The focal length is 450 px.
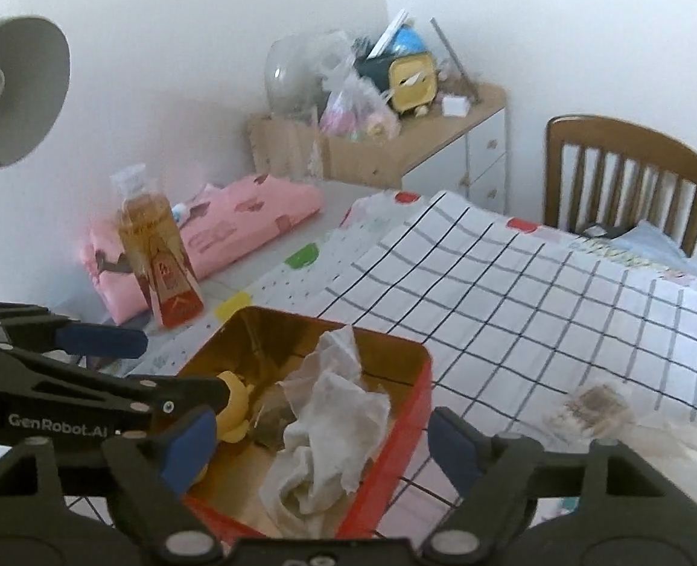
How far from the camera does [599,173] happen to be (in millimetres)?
1006

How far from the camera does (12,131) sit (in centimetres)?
30.9

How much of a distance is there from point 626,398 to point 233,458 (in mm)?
328

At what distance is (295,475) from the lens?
0.273m

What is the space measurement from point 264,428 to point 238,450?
32mm

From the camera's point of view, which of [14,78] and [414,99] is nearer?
[14,78]

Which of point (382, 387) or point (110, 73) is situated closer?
point (382, 387)

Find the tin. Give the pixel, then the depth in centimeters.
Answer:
(397, 441), 28.0 centimeters

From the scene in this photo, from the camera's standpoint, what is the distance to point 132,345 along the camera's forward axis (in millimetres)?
223

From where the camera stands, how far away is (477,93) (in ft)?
3.533

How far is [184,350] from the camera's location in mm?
460

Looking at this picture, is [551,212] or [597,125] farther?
[551,212]

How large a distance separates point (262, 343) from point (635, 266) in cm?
45.4

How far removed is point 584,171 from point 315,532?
1101 millimetres

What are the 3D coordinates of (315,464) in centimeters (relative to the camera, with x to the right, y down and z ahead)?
(-2.0, 11.8, 27.4)

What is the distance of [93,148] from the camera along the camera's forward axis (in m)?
0.634

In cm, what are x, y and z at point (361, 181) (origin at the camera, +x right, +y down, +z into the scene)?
(2.3, -17.4, 76.1)

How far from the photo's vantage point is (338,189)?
0.745 metres
